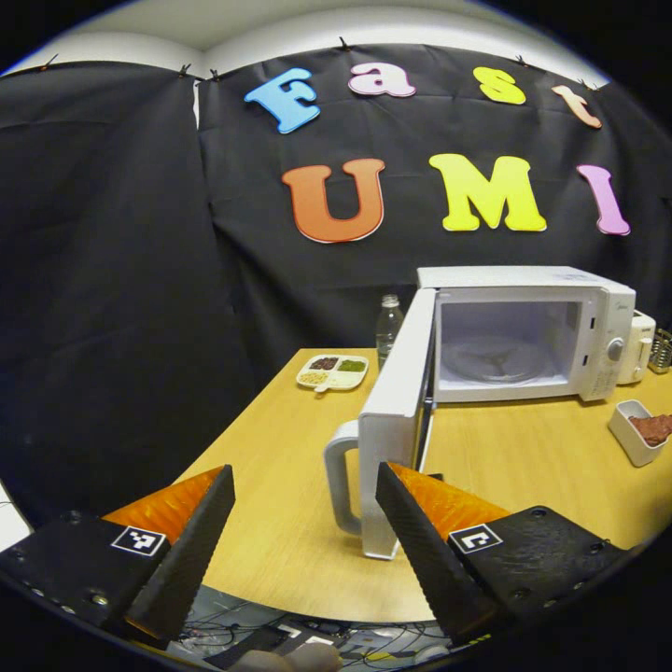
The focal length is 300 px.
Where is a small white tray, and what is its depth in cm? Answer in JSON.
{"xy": [340, 379], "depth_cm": 63.7}
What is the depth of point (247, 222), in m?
0.83
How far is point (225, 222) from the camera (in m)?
0.82
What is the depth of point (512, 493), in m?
0.27
